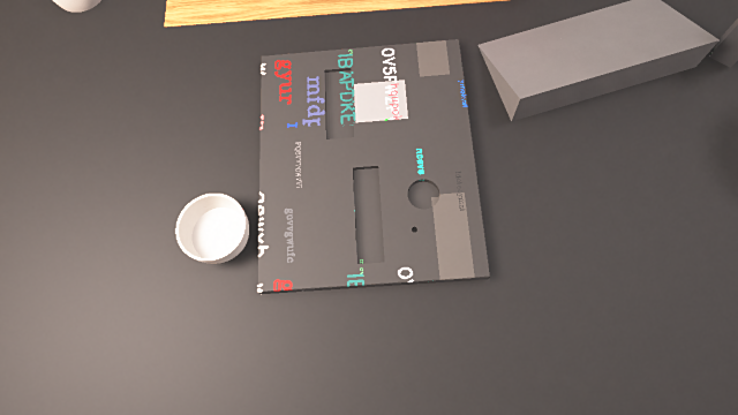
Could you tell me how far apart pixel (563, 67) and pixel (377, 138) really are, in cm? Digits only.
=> 15
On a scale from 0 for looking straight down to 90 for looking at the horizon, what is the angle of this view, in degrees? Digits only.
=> 20
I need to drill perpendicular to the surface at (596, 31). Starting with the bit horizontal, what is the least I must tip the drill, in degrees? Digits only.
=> 66
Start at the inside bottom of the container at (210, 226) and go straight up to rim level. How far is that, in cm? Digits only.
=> 2
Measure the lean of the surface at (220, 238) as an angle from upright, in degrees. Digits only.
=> 90
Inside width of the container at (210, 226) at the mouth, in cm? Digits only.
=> 5
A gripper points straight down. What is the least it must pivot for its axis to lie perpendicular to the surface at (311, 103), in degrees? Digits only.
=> 0
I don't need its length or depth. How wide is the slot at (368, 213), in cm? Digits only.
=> 2
